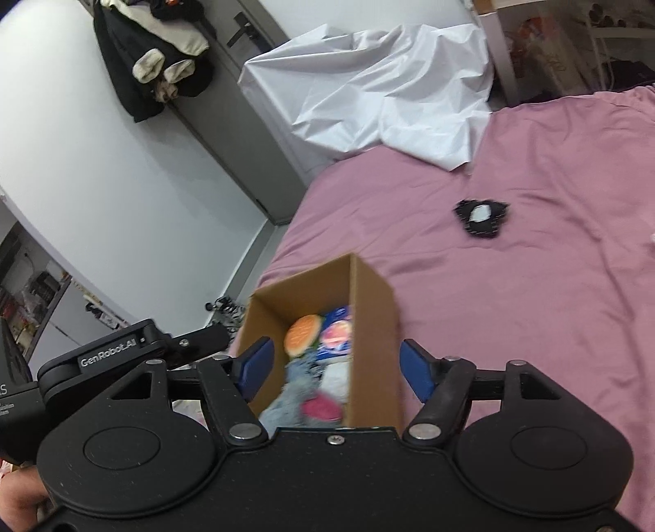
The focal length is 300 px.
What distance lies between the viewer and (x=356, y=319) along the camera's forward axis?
0.828 feet

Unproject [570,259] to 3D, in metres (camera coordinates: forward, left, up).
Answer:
(0.240, -0.235, 0.011)

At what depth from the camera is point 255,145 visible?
1375mm

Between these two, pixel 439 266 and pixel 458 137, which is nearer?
pixel 439 266

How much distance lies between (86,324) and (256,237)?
1508 millimetres

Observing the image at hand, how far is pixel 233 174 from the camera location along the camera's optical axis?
1591 millimetres

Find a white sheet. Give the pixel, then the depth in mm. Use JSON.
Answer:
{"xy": [389, 98], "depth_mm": 636}

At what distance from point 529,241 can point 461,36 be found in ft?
1.755

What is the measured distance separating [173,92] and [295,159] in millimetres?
728

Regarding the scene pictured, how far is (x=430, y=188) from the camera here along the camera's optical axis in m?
0.451

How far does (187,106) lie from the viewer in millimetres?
1264

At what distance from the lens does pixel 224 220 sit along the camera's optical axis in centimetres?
155.6

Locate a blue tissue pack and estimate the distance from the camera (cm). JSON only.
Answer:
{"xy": [338, 334], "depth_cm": 33.7}

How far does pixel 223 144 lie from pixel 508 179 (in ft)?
4.742

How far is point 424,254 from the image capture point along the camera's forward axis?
0.370 m

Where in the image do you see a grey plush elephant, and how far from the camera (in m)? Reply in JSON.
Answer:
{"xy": [293, 393], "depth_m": 0.257}

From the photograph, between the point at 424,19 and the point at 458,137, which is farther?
the point at 424,19

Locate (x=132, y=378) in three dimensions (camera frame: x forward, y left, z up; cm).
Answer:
(7.2, 6.0, -3.2)

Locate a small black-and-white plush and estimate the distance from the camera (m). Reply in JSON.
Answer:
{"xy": [481, 217], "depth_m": 0.334}

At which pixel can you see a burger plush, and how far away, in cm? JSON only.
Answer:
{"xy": [303, 336], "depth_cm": 35.9}

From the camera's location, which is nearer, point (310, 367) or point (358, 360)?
point (358, 360)

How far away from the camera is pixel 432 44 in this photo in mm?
538

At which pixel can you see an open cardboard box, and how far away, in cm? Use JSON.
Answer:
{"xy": [371, 303], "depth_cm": 28.4}
